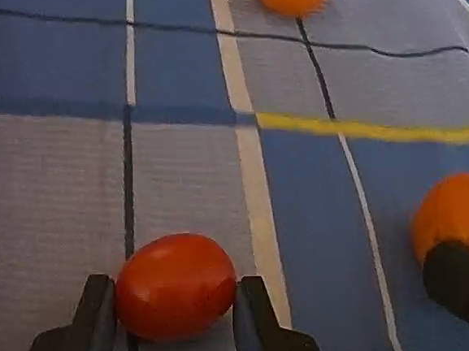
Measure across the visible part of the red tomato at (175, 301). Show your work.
Physical span: about 2.7 cm
Edge pixels: (175, 234), (175, 340)
Apparent span = 340 - 234 = 106 px
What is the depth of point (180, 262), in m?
0.119
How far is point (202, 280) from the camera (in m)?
0.117
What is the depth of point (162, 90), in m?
0.177
